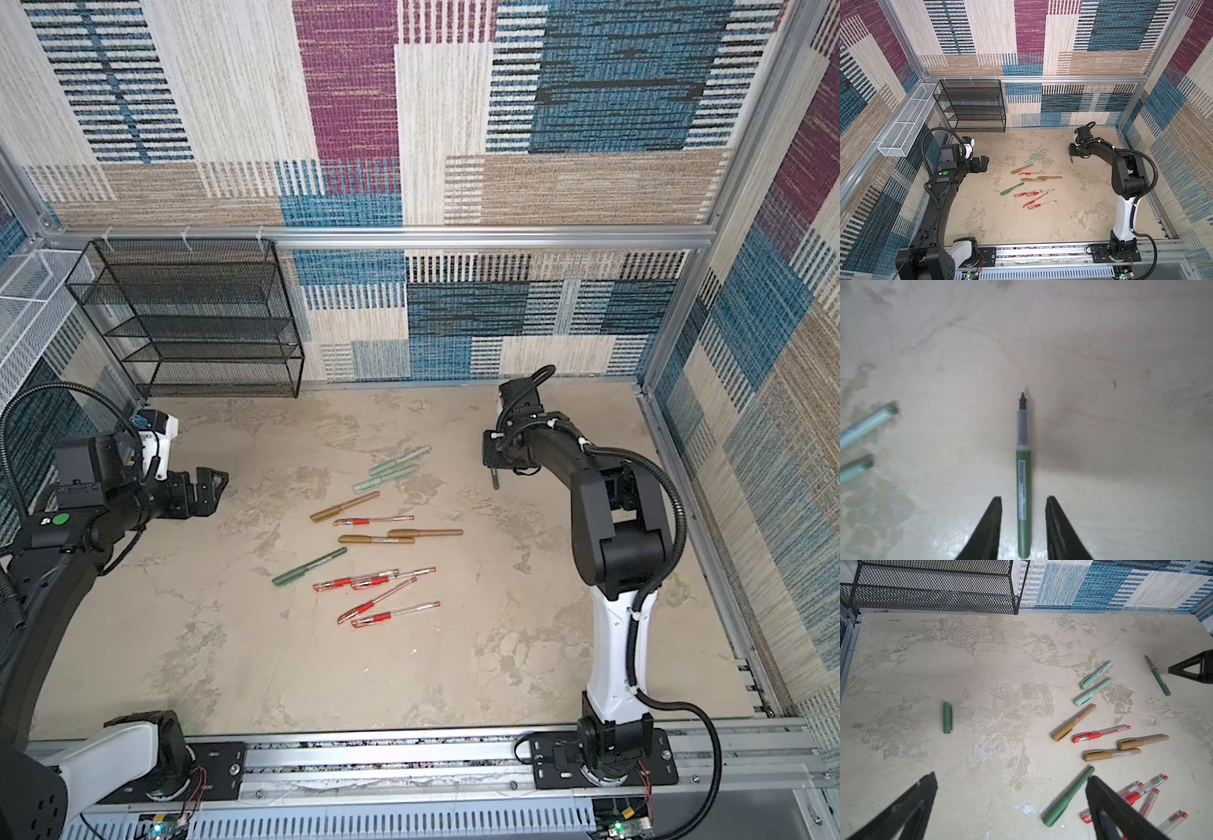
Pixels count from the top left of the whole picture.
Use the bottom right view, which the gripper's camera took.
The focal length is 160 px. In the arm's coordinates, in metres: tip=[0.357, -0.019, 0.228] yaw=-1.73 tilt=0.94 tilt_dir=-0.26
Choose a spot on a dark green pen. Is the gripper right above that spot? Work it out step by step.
Dark green pen: at (1068, 796)
Spot straight below the gripper: (993, 783)
Gap right in the image: about 0.135 m
Gap up in the image: about -0.022 m
Image right, in the arm's axes = (cos(yaw), sin(yaw)) = (cos(-1.73), sin(-1.73)) = (-0.159, -0.987)
Image up, in the arm's axes = (-sin(yaw), cos(yaw)) = (0.987, -0.159)
Move = gap right * image right + gap up * image up = 0.135 * (-0.159, -0.987) + (-0.022) * (0.987, -0.159) = (-0.043, -0.130) m
Goal = tip + move = (0.357, -0.019) + (-0.043, -0.130) = (0.314, -0.149) m
Distance to move = sqrt((-0.043)^2 + (-0.130)^2) = 0.137 m
Lined up (within 0.02 m)? 0.137 >= 0.02, so no
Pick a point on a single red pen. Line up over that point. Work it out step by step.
Single red pen: at (1101, 734)
Spot straight below the gripper: (993, 783)
Gap right in the image: about 0.233 m
Gap up in the image: about 0.087 m
Image right, in the arm's axes = (cos(yaw), sin(yaw)) = (cos(-1.73), sin(-1.73)) = (-0.159, -0.987)
Image up, in the arm's axes = (-sin(yaw), cos(yaw)) = (0.987, -0.159)
Move = gap right * image right + gap up * image up = 0.233 * (-0.159, -0.987) + 0.087 * (0.987, -0.159) = (0.049, -0.244) m
Goal = tip + move = (0.357, -0.019) + (0.049, -0.244) = (0.406, -0.263) m
Distance to move = sqrt(0.049^2 + (-0.244)^2) = 0.249 m
Lined up to begin with (within 0.02 m)? 0.249 >= 0.02, so no
